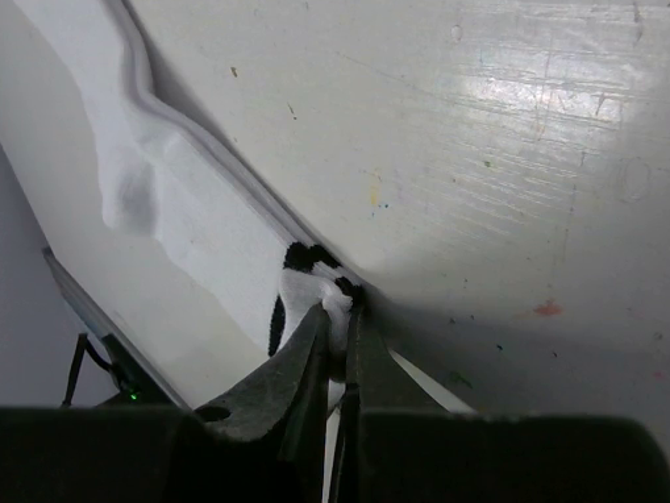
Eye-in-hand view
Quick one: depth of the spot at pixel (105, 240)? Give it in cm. The range from the camera to the spot at pixel (105, 240) is 37.2 centimeters.
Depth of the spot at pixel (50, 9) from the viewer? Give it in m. The distance between the lens and the spot at pixel (50, 9) is 0.214 meters.
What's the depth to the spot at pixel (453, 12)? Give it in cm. The distance from the camera to the spot at pixel (453, 12) is 8.5 centimeters.
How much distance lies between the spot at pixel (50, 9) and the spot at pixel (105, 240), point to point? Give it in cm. In the real scene, the spot at pixel (50, 9) and the spot at pixel (105, 240) are separated by 18.8 centimeters, point to point.
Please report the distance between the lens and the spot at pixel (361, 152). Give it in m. The range from the camera to the spot at pixel (361, 152) is 0.119 meters.
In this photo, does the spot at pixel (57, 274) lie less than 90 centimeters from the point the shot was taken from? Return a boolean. true
